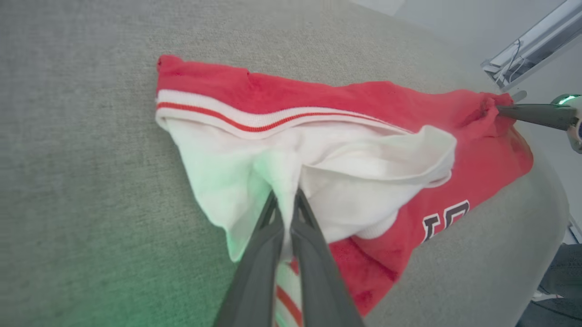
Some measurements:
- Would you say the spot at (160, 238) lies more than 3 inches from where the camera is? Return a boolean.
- true
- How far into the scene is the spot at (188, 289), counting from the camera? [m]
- About 0.110 metres.
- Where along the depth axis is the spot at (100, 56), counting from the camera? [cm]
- Maybe 15.4 centimetres.
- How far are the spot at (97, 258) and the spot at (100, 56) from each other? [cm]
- It's about 13.8 centimetres.
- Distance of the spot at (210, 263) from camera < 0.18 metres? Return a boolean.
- true
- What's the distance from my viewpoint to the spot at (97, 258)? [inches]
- The depth is 4.0 inches.
